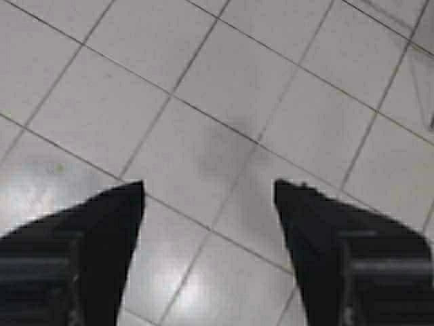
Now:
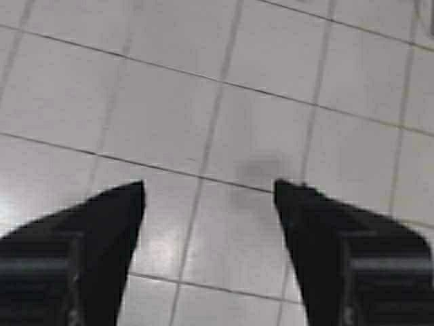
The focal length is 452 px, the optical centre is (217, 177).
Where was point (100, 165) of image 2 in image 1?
[213, 242]
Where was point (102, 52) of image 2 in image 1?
[242, 135]
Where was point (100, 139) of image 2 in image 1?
[219, 217]
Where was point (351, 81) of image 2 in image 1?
out of view
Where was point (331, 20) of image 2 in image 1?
out of view
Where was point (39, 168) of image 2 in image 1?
[157, 230]
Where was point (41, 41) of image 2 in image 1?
[190, 110]
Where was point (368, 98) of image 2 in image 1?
out of view
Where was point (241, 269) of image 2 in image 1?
out of view
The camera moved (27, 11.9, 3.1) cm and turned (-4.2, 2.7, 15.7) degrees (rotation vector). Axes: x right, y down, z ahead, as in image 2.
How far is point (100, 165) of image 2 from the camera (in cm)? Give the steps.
Match in image 1: (213, 242)
Lens distortion: small
Without the rotation = (213, 242) rotated by (4.2, -2.7, -15.7) degrees = (205, 210)
Shift in x = 205 − 100 = 105 px
Pixels from centre = 205 − 217 = -12 px
Depth = (focal length × move right − pixels from centre × move ahead) ÷ shift = (452 × 27 − (-12) × 3.1) ÷ 105 = (12204 − (-37.2)) ÷ 105 = 12241.2 ÷ 105 = 116.6 cm
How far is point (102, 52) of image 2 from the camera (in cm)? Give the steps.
Match in image 1: (242, 135)
Lens distortion: small
Without the rotation = (242, 135) rotated by (4.2, -2.7, -15.7) degrees = (204, 99)
Shift in x = 204 − 102 = 102 px
Pixels from centre = 204 − 217 = -13 px
Depth = (focal length × move right − pixels from centre × move ahead) ÷ shift = (452 × 27 − (-13) × 3.1) ÷ 102 = (12204 − (-40.3)) ÷ 102 = 12244.3 ÷ 102 = 120.0 cm
